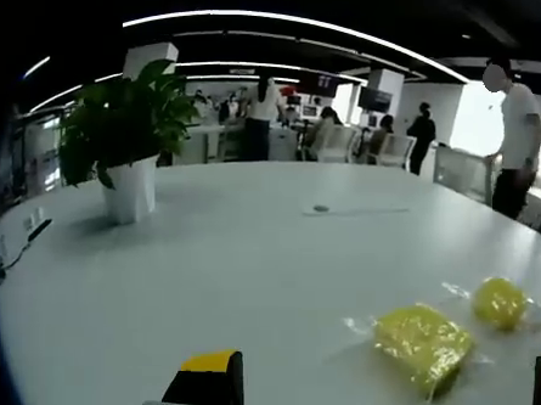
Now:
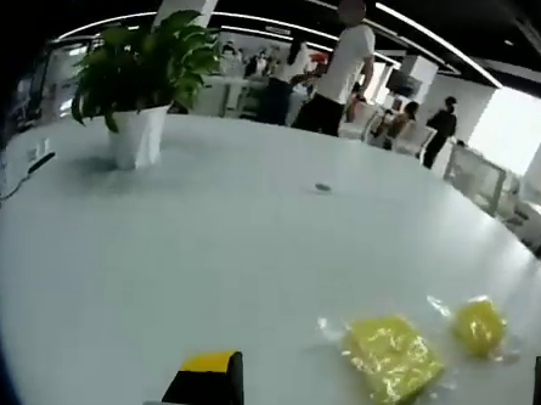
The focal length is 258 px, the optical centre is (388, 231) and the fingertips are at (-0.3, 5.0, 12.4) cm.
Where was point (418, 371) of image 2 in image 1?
[452, 350]
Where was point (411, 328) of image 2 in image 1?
[436, 314]
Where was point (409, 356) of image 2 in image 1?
[440, 338]
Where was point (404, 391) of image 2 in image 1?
[443, 369]
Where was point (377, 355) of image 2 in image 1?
[410, 341]
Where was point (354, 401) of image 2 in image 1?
[393, 390]
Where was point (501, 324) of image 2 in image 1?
[521, 297]
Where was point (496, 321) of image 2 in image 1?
[516, 295]
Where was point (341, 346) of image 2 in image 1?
[372, 340]
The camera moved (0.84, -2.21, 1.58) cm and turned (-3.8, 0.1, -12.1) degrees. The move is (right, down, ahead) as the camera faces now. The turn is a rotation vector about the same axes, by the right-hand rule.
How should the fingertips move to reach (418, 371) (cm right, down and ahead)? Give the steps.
Same point in image 1: (452, 350)
Lens distortion: too large to triangulate
Depth by eye ≈ 21.5 cm
Right of the camera ≈ 2.8 cm
Down from the camera ≈ 13.0 cm
From the fingertips = (right, down, depth) - fingertips = (2.8, 13.0, 21.5) - (-0.3, 5.0, 12.4) = (3.1, 8.0, 9.1) cm
Would closing now pinch that exact spot? no
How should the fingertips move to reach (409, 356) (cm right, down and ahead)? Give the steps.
Same point in image 1: (440, 338)
Lens distortion: too large to triangulate
Depth by eye ≈ 22.1 cm
Right of the camera ≈ 1.9 cm
Down from the camera ≈ 11.7 cm
From the fingertips = (right, down, depth) - fingertips = (1.9, 11.7, 22.1) - (-0.3, 5.0, 12.4) = (2.2, 6.7, 9.7) cm
Would closing now pinch that exact spot? no
